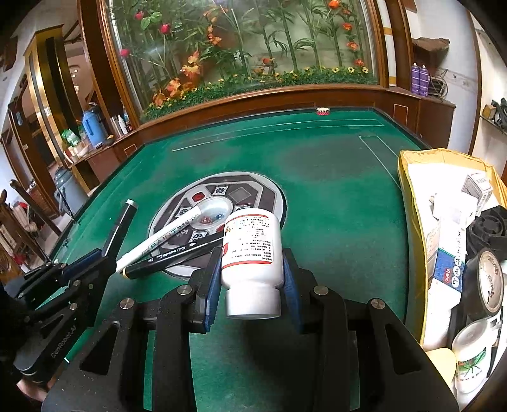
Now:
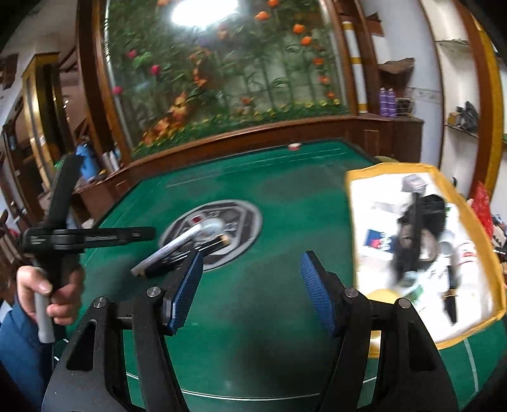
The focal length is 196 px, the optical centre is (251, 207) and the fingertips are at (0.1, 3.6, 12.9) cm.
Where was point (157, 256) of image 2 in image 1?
[142, 250]
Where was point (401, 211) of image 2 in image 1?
[468, 222]
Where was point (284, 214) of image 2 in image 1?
[313, 198]
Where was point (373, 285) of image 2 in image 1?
[434, 336]
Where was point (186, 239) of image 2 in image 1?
[182, 225]
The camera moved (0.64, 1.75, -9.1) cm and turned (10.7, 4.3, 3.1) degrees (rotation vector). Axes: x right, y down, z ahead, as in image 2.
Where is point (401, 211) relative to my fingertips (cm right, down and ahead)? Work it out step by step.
Same point in image 1: (468, 222)
Lens distortion: too large to triangulate
Depth by eye: about 19.3 cm
Right of the camera: about 18.9 cm
Down from the camera: about 0.5 cm
From the fingertips = (right, down, depth) - fingertips = (18.9, 0.5, 19.3) - (0.1, 3.6, 12.9) = (18.8, -3.1, 6.4) cm
Between the fingers? no
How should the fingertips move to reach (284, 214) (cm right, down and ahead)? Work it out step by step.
Same point in image 1: (313, 198)
Lens distortion: small
Corrected for the turn = (313, 198) rotated by (-10.7, -4.3, -3.1) degrees = (298, 232)
Parallax in y = 232 - 214 = 18 px
Pixels from centre = 232 - 207 = 25 px
Depth = (focal length * move down - pixels from centre * move ahead) / parallax = (196 * 1.75 - 25 * (-9.1)) / 18 = (343 - (-227.5)) / 18 = 570.5 / 18 = 31.7 cm
Right of the camera: about 5.5 cm
Down from the camera: about 1.2 cm
From the fingertips = (right, down, depth) - fingertips = (5.5, 1.2, 31.7) - (0.1, 3.6, 12.9) = (5.4, -2.4, 18.8) cm
Between the fingers? no
